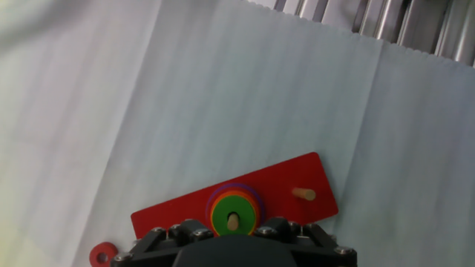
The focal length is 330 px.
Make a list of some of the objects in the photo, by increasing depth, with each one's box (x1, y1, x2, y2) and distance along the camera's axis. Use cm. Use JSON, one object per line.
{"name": "green ring", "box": [212, 195, 256, 235], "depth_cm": 27.0}
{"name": "orange ring", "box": [209, 190, 261, 235], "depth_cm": 27.8}
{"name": "red ring", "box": [206, 186, 262, 228], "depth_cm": 28.8}
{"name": "red ring", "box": [89, 242, 118, 267], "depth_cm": 30.3}
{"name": "red wooden peg board", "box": [131, 153, 338, 239], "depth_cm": 30.4}

